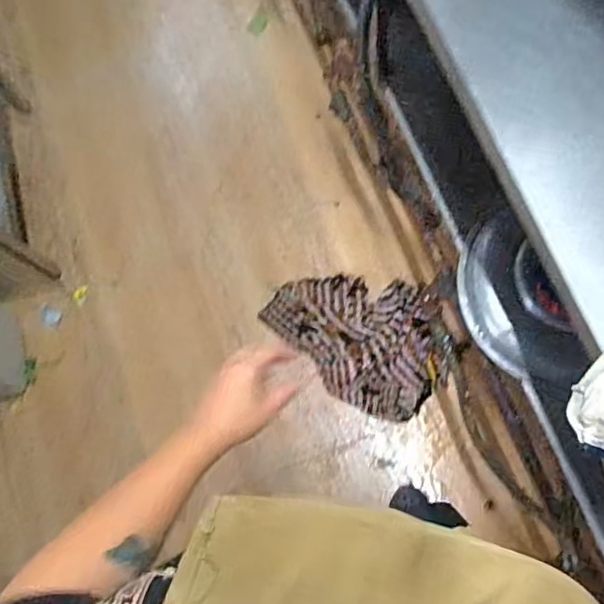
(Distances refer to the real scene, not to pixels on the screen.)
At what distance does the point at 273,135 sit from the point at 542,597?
1575 mm

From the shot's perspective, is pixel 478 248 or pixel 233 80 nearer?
pixel 478 248

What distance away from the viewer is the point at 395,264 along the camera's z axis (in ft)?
5.03

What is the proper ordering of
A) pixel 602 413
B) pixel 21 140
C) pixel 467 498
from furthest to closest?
1. pixel 21 140
2. pixel 467 498
3. pixel 602 413

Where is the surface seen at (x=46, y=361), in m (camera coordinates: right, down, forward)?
(-0.639, 0.153, 1.570)

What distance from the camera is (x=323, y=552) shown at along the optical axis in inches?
11.12

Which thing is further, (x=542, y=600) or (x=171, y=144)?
(x=171, y=144)

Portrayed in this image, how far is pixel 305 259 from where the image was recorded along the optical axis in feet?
5.12

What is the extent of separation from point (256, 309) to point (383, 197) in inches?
17.56

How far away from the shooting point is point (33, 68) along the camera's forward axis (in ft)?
6.12

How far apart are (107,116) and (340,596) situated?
1774mm

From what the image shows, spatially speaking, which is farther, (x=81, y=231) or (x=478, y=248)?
(x=81, y=231)

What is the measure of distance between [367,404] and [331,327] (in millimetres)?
212

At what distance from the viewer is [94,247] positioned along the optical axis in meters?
1.62

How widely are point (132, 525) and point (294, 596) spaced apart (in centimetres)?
23.9

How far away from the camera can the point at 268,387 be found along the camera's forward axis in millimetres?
598

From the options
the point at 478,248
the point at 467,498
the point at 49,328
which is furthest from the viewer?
the point at 49,328

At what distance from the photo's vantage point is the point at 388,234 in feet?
5.19

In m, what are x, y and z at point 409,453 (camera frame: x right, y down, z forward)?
(0.263, 0.373, 1.416)

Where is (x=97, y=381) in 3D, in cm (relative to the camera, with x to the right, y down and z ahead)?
(-51.6, 20.4, 156.9)

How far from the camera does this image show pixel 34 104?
5.877ft

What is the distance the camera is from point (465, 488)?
54.21 inches

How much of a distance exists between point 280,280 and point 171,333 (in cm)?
31.6
